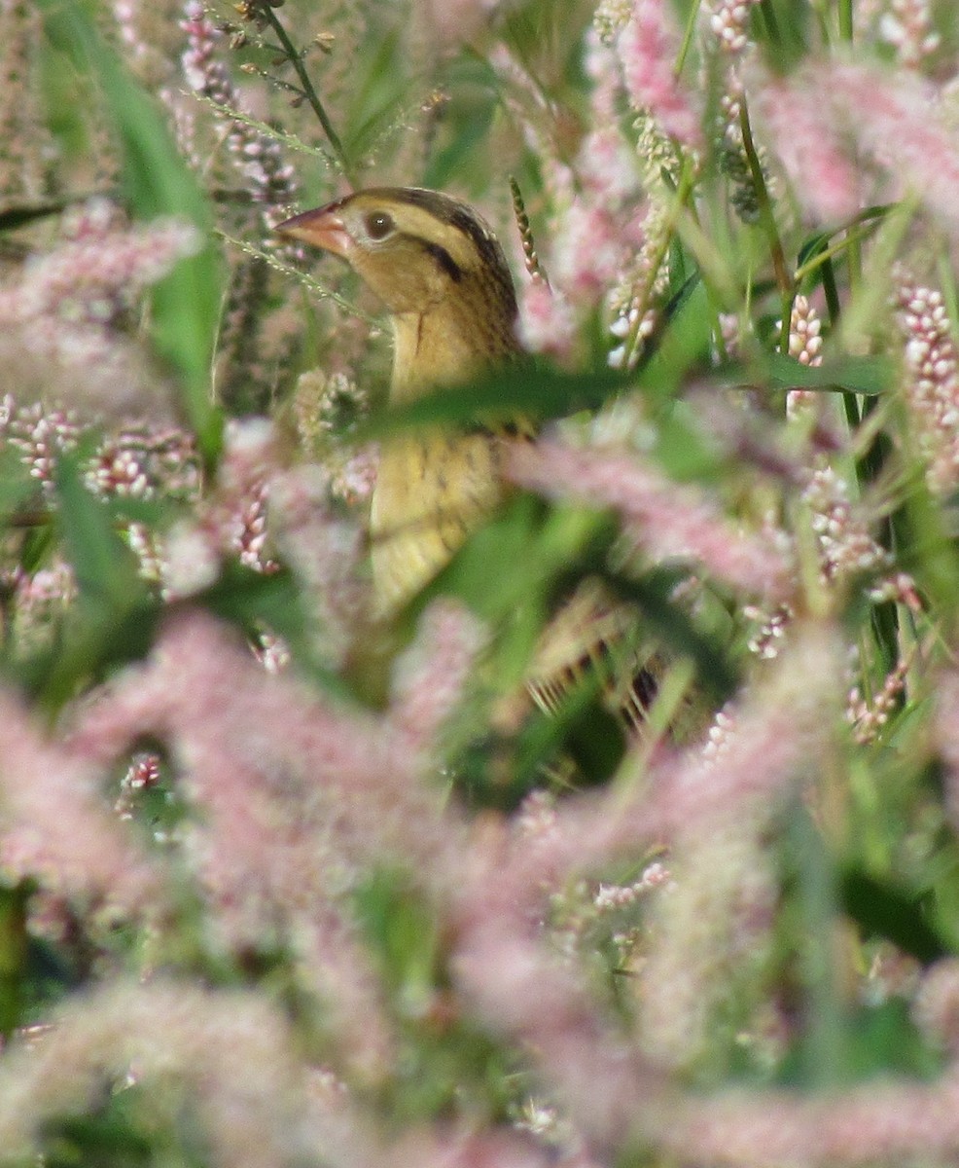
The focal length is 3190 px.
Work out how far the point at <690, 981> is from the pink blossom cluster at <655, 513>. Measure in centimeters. Roughly 5.9 centimeters.
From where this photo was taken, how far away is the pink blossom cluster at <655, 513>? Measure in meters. It's roughly 0.392 meters from the lens.
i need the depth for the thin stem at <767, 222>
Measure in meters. Close to 0.565 meters.
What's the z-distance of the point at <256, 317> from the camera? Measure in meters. Approximately 0.652 meters.
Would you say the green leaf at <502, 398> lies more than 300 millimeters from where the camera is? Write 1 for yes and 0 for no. 1
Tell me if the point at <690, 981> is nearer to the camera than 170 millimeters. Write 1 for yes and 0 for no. 0
